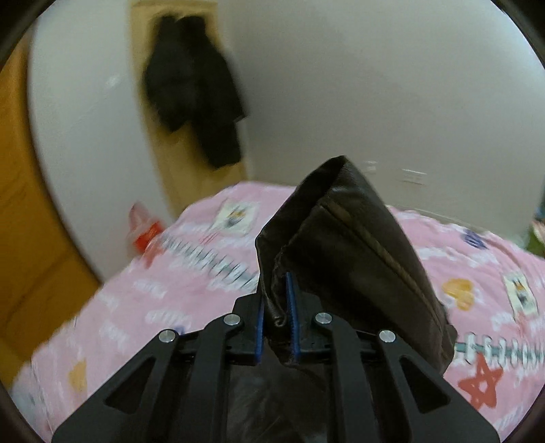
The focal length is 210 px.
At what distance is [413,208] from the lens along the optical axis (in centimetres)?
146.8

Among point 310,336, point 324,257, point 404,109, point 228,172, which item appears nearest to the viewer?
point 310,336

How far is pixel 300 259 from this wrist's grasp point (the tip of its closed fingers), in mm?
22

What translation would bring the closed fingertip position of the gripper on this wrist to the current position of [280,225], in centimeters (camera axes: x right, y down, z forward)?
(0.3, -3.5, 0.2)

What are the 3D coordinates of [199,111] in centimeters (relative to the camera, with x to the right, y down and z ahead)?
(-52.8, -79.8, 126.0)

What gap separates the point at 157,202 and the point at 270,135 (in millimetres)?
1174

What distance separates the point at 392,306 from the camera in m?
0.123

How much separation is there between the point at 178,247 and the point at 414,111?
1596mm

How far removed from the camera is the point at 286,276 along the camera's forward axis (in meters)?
0.111

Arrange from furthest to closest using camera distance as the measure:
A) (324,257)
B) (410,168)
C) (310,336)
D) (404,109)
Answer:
(410,168) → (404,109) → (324,257) → (310,336)

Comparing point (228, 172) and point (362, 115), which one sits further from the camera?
point (228, 172)

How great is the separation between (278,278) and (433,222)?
0.774 meters

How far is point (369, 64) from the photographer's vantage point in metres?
0.998

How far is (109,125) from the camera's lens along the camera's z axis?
937 millimetres

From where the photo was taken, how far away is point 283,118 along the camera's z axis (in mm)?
1665

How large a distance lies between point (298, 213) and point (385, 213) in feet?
0.209

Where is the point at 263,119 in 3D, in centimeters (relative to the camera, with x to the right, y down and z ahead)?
(-9.5, -97.5, 178.0)

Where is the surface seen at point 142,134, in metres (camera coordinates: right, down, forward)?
(-0.922, -0.630, 1.157)

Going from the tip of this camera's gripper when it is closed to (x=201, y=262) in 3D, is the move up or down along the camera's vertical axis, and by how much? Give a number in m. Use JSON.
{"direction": "down", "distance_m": 0.087}

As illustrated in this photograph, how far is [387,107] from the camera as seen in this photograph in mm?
1137

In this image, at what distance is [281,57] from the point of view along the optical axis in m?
1.282

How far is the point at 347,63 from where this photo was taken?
42.41 inches

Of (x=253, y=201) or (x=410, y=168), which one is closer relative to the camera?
(x=253, y=201)

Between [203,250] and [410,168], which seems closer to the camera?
[203,250]

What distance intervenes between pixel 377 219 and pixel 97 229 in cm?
161.9

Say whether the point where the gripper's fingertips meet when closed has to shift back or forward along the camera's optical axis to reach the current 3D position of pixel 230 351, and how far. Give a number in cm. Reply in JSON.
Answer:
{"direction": "back", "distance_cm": 6.5}

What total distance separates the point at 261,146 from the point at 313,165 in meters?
0.578
